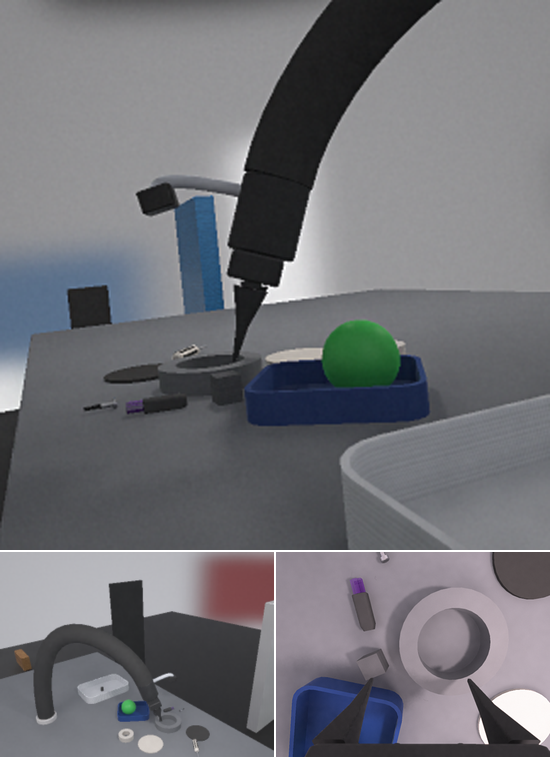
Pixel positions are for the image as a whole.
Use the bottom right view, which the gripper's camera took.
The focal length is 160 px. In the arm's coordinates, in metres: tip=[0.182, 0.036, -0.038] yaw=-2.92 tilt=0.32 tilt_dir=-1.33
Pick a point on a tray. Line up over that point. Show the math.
Tray: at (329, 705)
Going straight down, the gripper lands at: (420, 675)
Gap right in the image: about -0.114 m
Gap up in the image: about -0.051 m
Image right, in the arm's axes = (cos(yaw), sin(yaw)) = (cos(-2.92), sin(-2.92)) = (-0.976, -0.220)
Image up, in the arm's axes = (-sin(yaw), cos(yaw)) = (0.220, -0.976)
Move = gap right * image right + gap up * image up = -0.114 * (-0.976, -0.220) + (-0.051) * (0.220, -0.976) = (0.100, 0.075) m
Target = tip + move = (0.182, 0.036) + (0.100, 0.075) = (0.282, 0.111) m
Length of the move = sqrt(0.100^2 + 0.075^2) = 0.125 m
Lined up already (within 0.02 m)? 0.125 >= 0.02, so no
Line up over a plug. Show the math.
Plug: at (362, 605)
Going straight down, the gripper lands at: (420, 675)
Gap right in the image: about -0.061 m
Gap up in the image: about 0.073 m
Image right, in the arm's axes = (cos(yaw), sin(yaw)) = (cos(-2.92), sin(-2.92)) = (-0.976, -0.220)
Image up, in the arm's axes = (-sin(yaw), cos(yaw)) = (0.220, -0.976)
Move = gap right * image right + gap up * image up = -0.061 * (-0.976, -0.220) + 0.073 * (0.220, -0.976) = (0.076, -0.058) m
Target = tip + move = (0.182, 0.036) + (0.076, -0.058) = (0.258, -0.022) m
Length of the move = sqrt(0.076^2 + (-0.058)^2) = 0.096 m
Lined up already (within 0.02 m)? 0.096 >= 0.02, so no
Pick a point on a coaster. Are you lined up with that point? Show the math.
Coaster: at (523, 711)
Going straight down, the gripper lands at: (420, 675)
Gap right in the image: about 0.136 m
Gap up in the image: about -0.055 m
Image right, in the arm's axes = (cos(yaw), sin(yaw)) = (cos(-2.92), sin(-2.92)) = (-0.976, -0.220)
Image up, in the arm's axes = (-sin(yaw), cos(yaw)) = (0.220, -0.976)
Move = gap right * image right + gap up * image up = 0.136 * (-0.976, -0.220) + (-0.055) * (0.220, -0.976) = (-0.145, 0.024) m
Target = tip + move = (0.182, 0.036) + (-0.145, 0.024) = (0.037, 0.060) m
Length of the move = sqrt((-0.145)^2 + 0.024^2) = 0.147 m
Lined up (within 0.02 m)? 0.147 >= 0.02, so no
